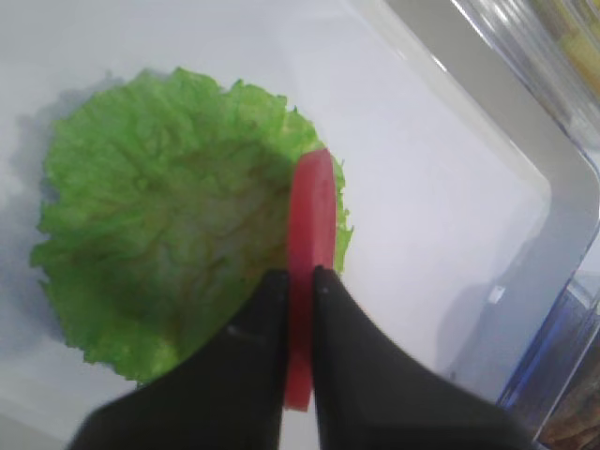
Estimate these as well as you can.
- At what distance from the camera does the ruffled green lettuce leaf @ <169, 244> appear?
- 16.7 cm
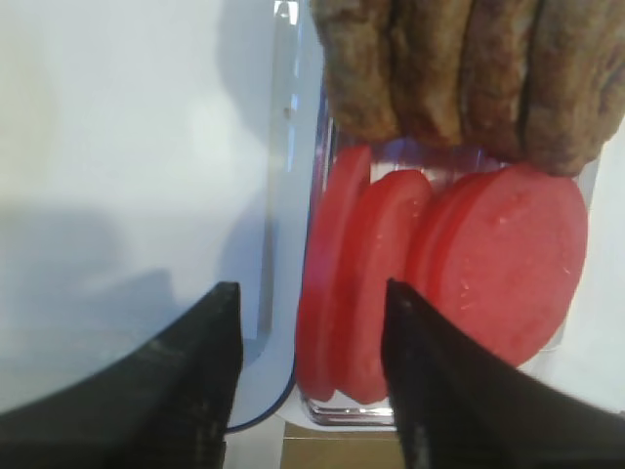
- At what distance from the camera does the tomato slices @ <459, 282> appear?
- 16.6 cm
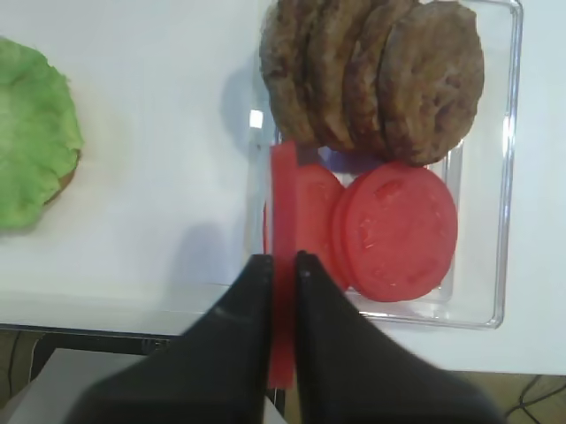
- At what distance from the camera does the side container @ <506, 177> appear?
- 29.4 cm
